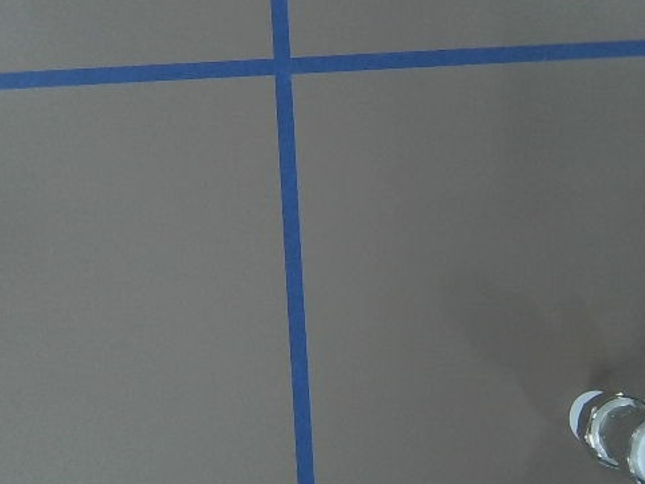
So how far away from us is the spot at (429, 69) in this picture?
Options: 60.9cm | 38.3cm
38.3cm
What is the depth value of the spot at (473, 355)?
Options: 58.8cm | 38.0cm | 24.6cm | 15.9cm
38.0cm
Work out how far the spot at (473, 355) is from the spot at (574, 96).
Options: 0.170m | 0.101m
0.170m
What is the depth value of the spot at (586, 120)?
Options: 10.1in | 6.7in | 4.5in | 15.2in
15.2in
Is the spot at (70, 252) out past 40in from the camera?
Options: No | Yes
No
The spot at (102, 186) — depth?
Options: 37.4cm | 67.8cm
37.4cm
